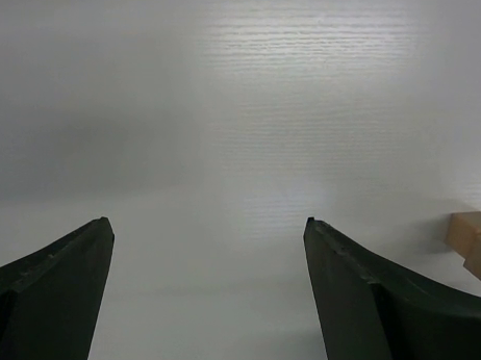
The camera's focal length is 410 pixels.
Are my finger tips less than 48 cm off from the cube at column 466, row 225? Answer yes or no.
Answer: yes
